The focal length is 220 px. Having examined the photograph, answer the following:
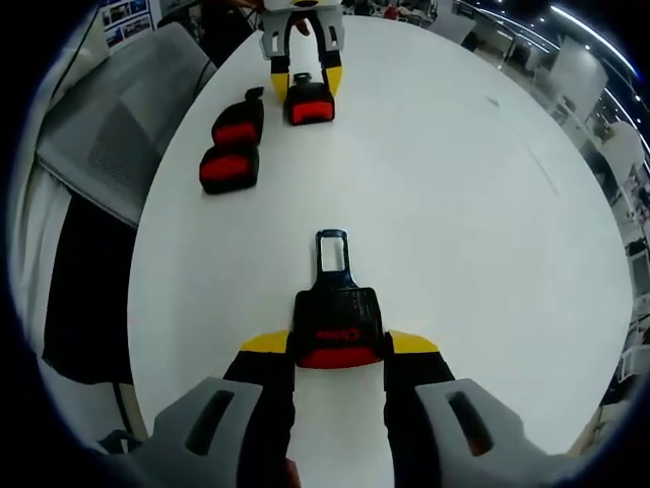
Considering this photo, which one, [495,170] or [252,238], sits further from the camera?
[495,170]

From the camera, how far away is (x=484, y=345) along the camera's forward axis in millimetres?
126

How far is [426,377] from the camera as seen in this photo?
0.06m

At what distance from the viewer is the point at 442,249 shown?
0.16m

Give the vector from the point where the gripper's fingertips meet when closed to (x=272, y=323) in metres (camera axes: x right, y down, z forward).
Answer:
(-0.042, -0.010, 0.006)

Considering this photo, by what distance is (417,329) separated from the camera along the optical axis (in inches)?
5.23

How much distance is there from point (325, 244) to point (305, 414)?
119 millimetres

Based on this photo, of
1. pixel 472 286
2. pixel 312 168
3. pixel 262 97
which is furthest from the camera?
pixel 262 97

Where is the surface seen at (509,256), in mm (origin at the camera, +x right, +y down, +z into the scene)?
(178, 12, 161)

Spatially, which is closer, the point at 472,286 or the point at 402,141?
the point at 472,286

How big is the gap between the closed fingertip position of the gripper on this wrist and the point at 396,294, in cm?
5.3

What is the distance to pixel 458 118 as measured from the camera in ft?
0.85

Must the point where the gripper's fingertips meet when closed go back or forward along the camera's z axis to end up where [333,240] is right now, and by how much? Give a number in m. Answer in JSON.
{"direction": "forward", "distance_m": 0.028}

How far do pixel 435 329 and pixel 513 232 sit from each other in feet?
0.50

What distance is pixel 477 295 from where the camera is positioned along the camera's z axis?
144 mm

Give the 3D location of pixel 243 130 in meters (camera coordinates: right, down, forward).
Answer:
(-0.083, -0.108, 0.172)

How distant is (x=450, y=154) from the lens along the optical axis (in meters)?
0.21

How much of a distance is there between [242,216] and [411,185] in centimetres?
15.3

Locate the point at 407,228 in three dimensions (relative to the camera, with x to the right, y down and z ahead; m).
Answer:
(0.062, -0.013, 0.166)

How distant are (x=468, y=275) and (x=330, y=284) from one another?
4.52 inches

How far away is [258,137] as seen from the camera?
0.19m

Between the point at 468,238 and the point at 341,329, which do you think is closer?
the point at 341,329

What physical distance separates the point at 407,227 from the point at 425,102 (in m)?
0.26

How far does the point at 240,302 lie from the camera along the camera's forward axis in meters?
0.14

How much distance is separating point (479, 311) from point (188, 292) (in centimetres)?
23.0

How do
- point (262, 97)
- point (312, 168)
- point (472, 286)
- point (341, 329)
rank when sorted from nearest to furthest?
point (341, 329)
point (472, 286)
point (312, 168)
point (262, 97)

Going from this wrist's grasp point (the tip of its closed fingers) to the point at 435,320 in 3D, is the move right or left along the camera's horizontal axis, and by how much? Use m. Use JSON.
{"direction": "right", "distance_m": 0.071}
